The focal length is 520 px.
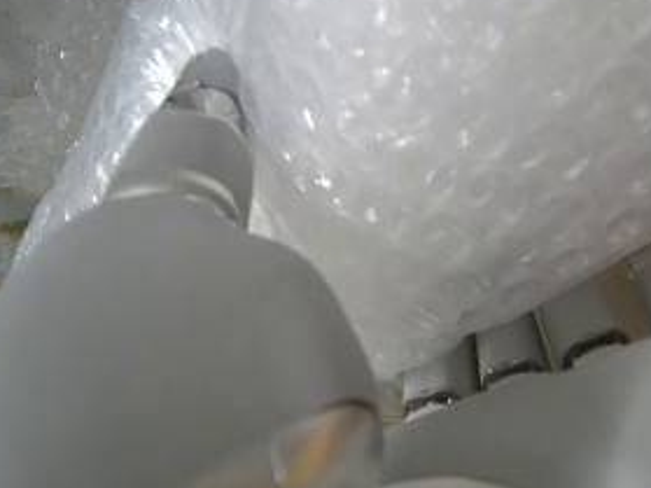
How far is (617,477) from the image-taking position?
54 millimetres

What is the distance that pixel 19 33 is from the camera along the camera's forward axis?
99.3cm

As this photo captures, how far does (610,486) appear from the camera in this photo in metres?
0.05

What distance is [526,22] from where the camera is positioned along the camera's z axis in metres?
0.07

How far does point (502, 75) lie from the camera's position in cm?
8.0

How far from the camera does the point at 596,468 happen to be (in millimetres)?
56

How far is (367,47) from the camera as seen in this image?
90 millimetres

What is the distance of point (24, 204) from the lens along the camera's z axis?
26.92 inches

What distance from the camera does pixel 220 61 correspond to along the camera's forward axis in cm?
11.5
